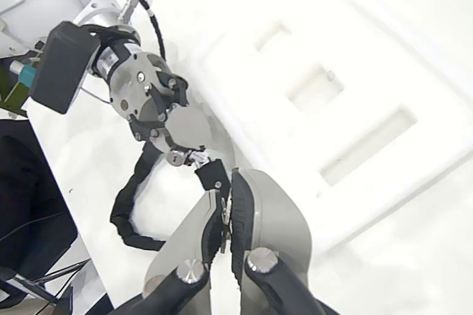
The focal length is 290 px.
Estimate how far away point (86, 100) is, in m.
0.54
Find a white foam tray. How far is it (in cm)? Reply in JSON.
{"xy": [332, 97], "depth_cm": 31.0}
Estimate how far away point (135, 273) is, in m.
0.43
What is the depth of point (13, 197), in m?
0.63
